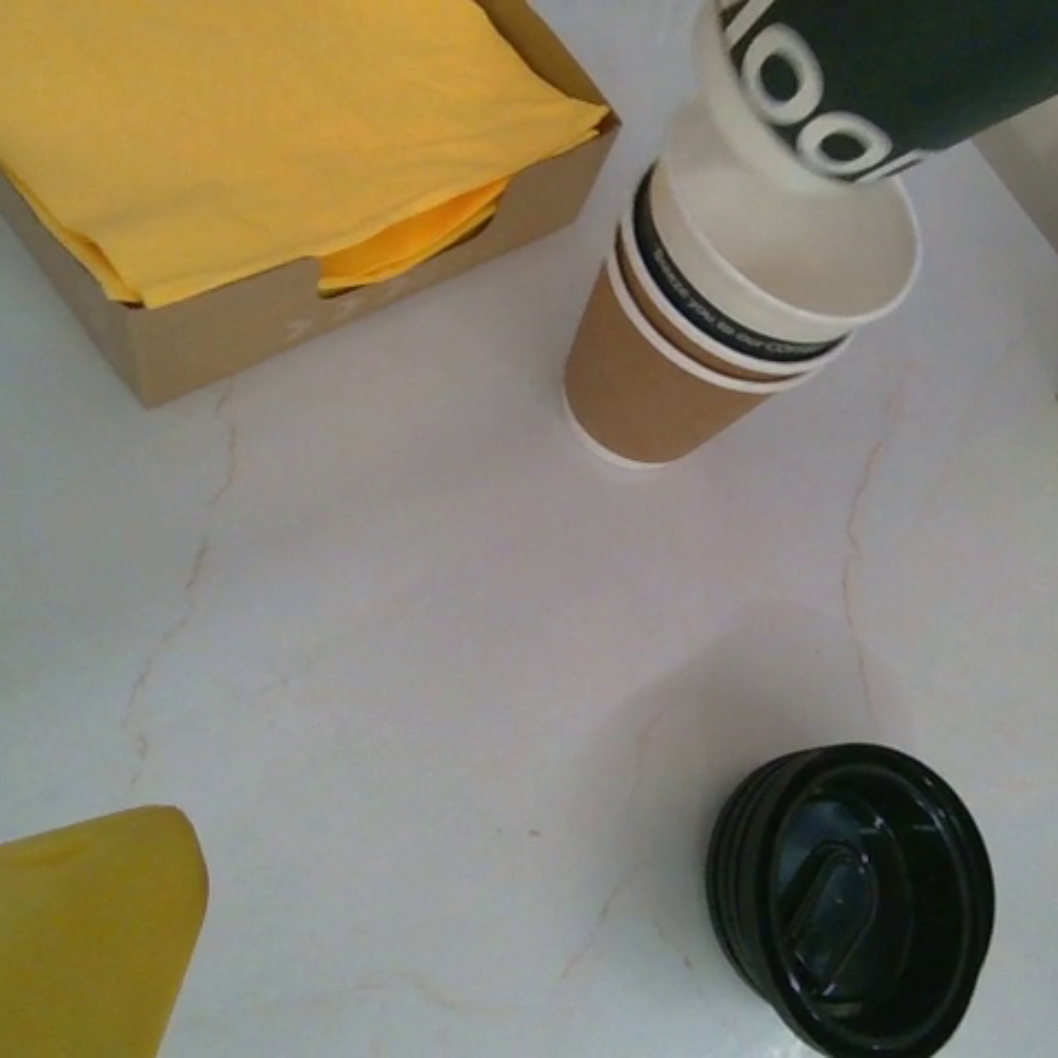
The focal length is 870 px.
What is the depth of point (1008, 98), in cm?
17.0
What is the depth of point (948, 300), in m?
0.48
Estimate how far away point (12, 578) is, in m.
0.26
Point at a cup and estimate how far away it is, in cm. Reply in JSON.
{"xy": [849, 880], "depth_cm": 28.2}
